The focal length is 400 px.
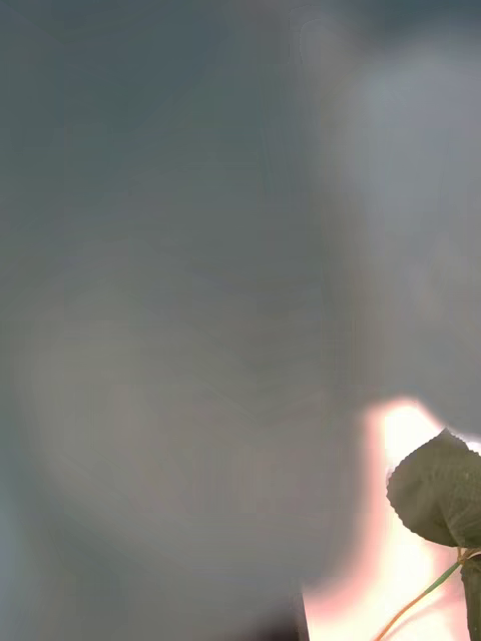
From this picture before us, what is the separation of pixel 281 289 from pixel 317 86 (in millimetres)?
232

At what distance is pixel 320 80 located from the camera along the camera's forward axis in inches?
17.12

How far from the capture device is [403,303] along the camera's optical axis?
0.438m

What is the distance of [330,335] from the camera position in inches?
16.86

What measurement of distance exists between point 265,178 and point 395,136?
15.6 cm

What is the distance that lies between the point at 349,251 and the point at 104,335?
281 millimetres

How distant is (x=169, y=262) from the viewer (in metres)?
0.422

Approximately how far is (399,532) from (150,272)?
37.6cm

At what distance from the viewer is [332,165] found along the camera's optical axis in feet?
1.423

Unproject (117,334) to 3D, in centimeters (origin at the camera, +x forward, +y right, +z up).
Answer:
(42.4, -12.6, -1.3)

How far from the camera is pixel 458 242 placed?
0.443m

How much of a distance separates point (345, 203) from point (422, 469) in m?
0.278

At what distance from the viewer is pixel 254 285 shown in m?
0.420

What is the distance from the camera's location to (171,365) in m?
0.425

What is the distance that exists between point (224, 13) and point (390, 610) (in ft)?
2.073

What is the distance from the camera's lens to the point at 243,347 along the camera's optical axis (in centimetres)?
42.3

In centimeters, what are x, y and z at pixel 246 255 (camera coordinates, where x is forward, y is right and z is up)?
(42.0, 1.1, 7.0)

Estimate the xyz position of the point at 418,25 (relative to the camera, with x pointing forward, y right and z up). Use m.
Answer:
(0.431, 0.202, 0.328)
